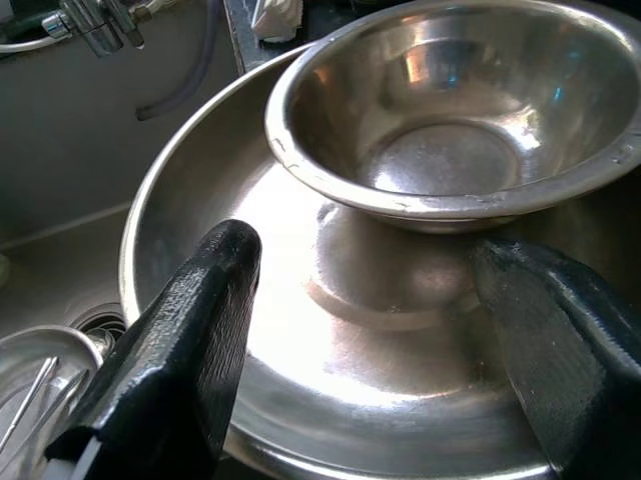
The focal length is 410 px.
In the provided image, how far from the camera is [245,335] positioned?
3.54 inches

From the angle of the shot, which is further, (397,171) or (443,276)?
(397,171)

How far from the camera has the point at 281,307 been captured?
13.8cm

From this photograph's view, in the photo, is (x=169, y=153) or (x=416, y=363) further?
(x=169, y=153)

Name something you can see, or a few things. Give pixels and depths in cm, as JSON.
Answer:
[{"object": "small steel bowl", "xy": [456, 105], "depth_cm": 16.3}]

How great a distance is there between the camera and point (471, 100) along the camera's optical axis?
0.160 meters

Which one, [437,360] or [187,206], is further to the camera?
[187,206]

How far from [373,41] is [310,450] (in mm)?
142

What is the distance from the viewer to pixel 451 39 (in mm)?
154

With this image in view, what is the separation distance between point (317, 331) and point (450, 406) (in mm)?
46

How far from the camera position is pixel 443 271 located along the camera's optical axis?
0.421 ft

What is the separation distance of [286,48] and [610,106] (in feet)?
0.659

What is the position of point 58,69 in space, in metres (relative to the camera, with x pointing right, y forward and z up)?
(-0.265, 0.403, 0.169)

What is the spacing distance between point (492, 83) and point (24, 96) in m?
0.465

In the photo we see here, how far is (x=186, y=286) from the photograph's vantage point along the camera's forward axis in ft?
0.224

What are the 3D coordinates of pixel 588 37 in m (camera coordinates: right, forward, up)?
(0.084, 0.123, 0.062)

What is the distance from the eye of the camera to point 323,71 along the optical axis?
0.149 meters

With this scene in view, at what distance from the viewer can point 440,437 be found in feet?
0.305
